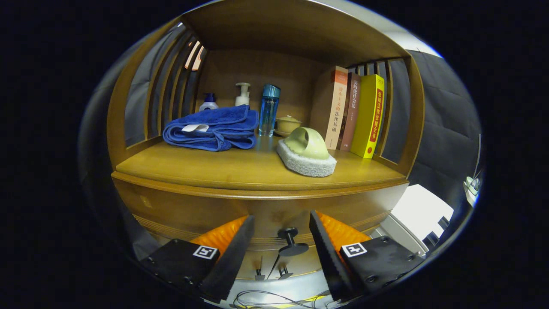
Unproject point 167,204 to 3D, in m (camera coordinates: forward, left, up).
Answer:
(0.116, 0.128, -0.059)

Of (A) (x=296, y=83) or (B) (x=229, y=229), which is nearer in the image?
(B) (x=229, y=229)

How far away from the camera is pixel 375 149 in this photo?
0.320 metres

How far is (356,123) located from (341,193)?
29.5cm

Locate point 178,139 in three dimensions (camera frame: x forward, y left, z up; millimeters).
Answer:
(206, 182, 43)

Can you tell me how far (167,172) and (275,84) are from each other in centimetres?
45.1

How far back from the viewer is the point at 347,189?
171 millimetres

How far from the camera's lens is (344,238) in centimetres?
8.5

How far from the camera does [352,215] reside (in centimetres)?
18.6

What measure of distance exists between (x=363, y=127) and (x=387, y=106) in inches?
4.23

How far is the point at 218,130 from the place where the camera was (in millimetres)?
223

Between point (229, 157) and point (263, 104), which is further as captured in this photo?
point (263, 104)

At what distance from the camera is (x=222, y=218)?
134 millimetres

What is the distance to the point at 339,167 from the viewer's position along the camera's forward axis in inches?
9.11

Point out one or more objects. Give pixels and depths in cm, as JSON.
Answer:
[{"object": "countertop", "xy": [240, 169], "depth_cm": 17.4}, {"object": "small lidded bowl", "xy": [288, 124], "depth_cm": 40.4}, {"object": "folded blue towel", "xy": [212, 128], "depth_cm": 22.0}, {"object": "dark round drawer knob", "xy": [291, 241], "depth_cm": 13.9}, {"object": "blue bottle", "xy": [269, 109], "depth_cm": 40.3}]

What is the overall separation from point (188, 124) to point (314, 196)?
0.246 metres

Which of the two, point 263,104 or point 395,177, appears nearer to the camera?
point 395,177

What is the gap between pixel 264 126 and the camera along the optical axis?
0.424 metres
